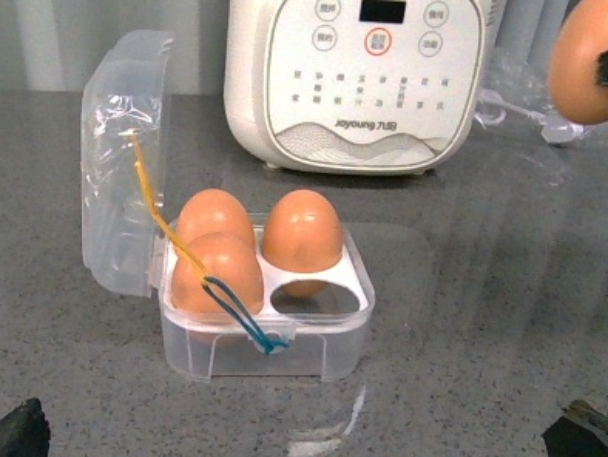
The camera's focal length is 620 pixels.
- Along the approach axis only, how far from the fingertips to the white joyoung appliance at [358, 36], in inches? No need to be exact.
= 15
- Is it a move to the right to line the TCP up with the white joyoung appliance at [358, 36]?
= yep
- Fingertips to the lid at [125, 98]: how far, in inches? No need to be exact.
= 6
